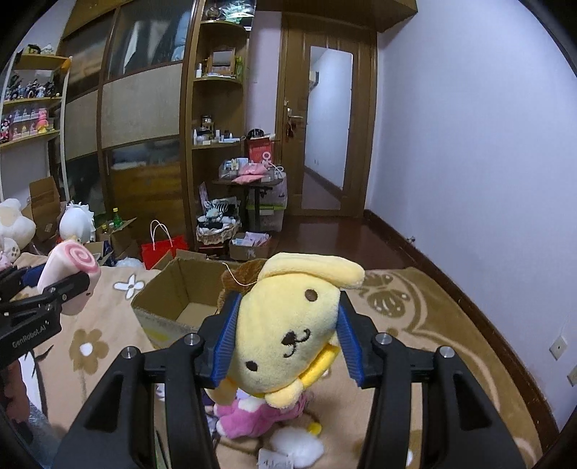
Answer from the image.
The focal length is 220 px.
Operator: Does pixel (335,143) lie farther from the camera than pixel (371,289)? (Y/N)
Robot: Y
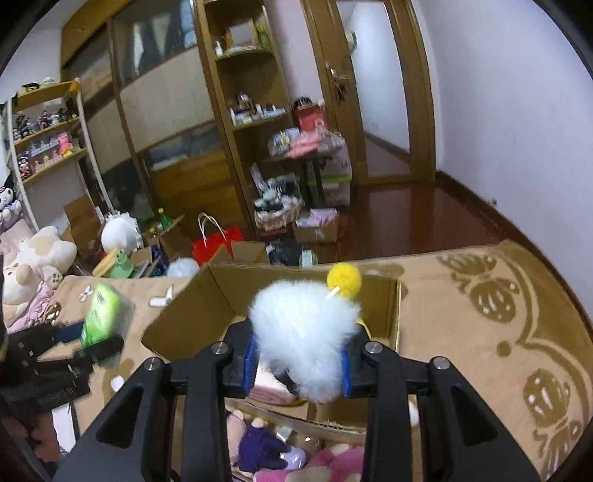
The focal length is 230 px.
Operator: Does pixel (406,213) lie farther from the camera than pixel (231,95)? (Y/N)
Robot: Y
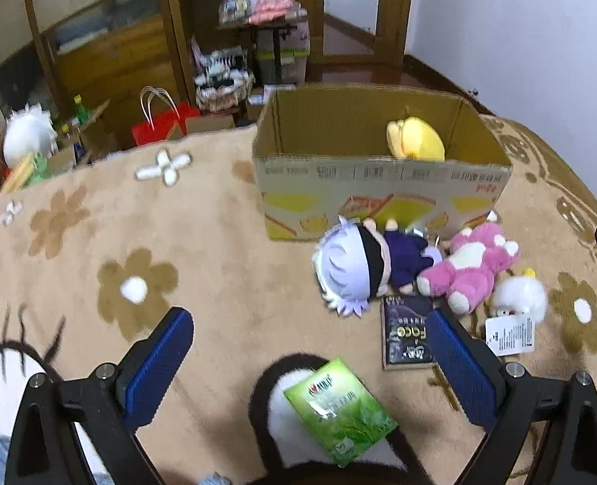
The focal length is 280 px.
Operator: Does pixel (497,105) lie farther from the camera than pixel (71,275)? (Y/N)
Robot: Y
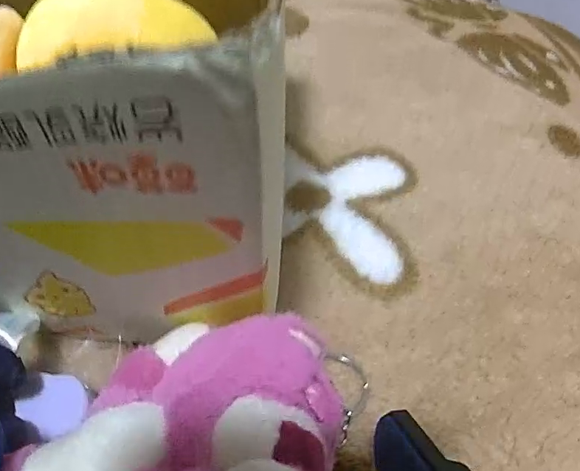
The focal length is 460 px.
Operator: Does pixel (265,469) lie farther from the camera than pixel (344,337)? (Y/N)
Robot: N
